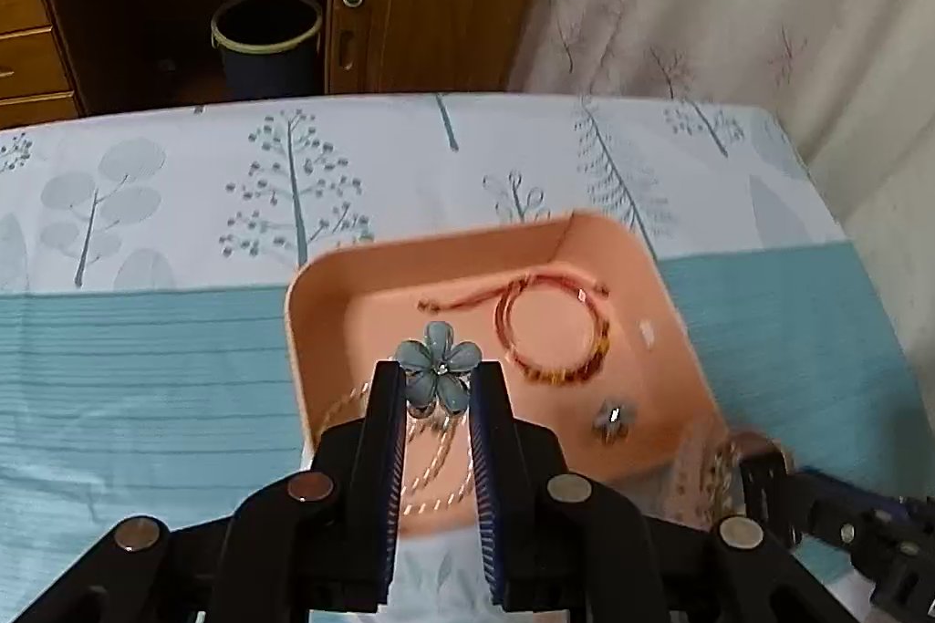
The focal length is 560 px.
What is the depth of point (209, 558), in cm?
6.3
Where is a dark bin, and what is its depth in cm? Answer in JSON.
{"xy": [245, 34], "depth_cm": 112.2}
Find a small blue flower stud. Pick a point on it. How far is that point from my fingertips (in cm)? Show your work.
Where the fingertips would meet: pixel (426, 385), depth ≈ 13.1 cm
Small blue flower stud: pixel (432, 363), depth ≈ 13.0 cm
Forward = object depth - fingertip depth = 13.0 - 13.1 = -0.1 cm
Right of the fingertips ≈ 0.1 cm
Down from the fingertips ≈ -0.6 cm
Total distance = sqrt(forward^2 + right^2 + down^2) = sqrt((-0.1)^2 + 0.1^2 + (-0.6)^2) = 0.6 cm
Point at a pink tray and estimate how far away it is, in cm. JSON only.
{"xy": [351, 306], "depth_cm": 27.9}
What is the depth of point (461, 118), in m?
0.372
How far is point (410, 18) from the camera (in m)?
0.912
